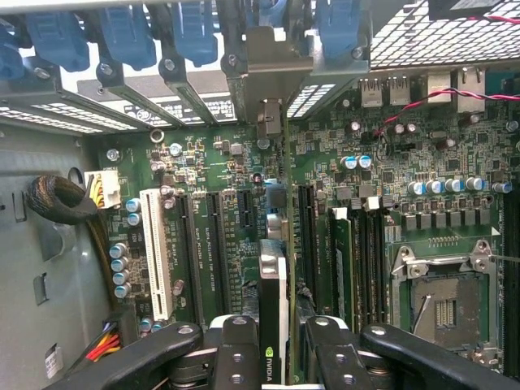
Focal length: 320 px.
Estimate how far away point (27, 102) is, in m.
0.111
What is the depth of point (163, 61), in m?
0.102
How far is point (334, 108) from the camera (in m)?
0.212
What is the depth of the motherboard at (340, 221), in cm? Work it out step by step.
True size ≈ 26.3 cm
Edge pixels: (123, 203), (503, 236)
Apparent size = √((503 − 123)² + (236 − 203)²) = 381 px
Depth = focal length × true size / apparent size = 320 × 26.3 / 381 = 22.1 cm
